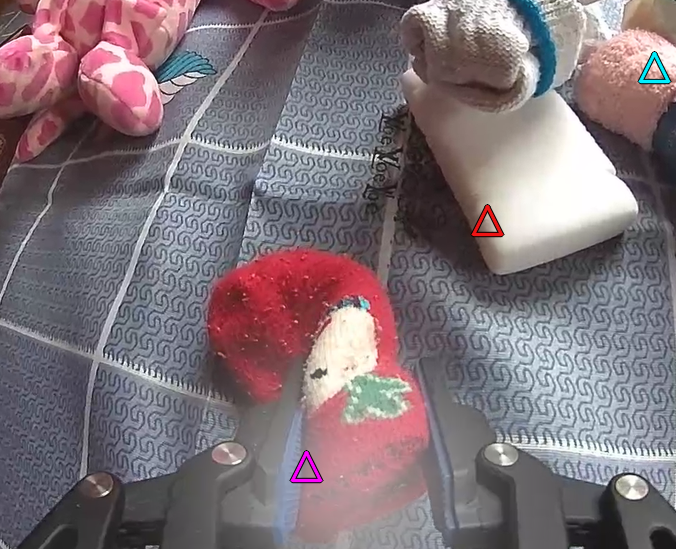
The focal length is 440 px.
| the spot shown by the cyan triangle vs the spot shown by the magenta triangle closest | The spot shown by the magenta triangle |
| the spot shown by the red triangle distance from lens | 130 millimeters |
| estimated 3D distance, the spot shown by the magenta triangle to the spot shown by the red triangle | 89 millimeters |
